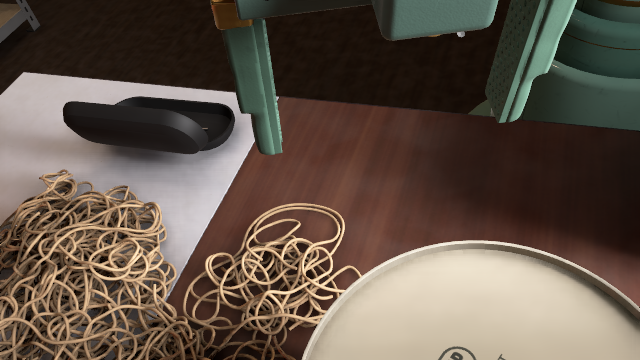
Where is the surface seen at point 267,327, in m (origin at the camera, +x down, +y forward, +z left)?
(0.098, 0.382, 0.035)

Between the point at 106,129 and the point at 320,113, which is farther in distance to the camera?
the point at 320,113

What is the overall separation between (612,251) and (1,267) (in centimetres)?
45.9

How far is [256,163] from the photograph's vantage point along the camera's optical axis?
19.80 inches

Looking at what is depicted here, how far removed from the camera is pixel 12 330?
16.30 inches

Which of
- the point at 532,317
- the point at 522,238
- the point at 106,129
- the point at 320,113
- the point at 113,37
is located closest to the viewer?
the point at 532,317

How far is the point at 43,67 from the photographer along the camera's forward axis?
204.8 cm

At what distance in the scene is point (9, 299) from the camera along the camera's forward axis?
393mm

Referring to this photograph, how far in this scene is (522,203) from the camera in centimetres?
42.9

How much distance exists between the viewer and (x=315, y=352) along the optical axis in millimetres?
230

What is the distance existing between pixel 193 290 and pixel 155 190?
0.117 metres

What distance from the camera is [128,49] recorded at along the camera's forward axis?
6.687 feet

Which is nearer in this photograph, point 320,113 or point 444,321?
point 444,321

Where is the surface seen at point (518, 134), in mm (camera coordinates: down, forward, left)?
(-38, 477, -164)

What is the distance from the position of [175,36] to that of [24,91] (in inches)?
58.23

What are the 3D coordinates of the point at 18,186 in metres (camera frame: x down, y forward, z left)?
(0.006, 0.532, 0.278)

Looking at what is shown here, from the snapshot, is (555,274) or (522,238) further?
(522,238)

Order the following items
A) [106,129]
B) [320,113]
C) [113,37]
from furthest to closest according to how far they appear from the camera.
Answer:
[113,37]
[320,113]
[106,129]

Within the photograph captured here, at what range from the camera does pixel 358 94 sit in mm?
1671

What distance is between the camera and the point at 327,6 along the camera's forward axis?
0.174 metres

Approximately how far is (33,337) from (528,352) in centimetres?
32.7

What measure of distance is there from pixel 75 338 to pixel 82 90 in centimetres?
32.3

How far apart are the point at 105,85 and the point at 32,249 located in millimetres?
238
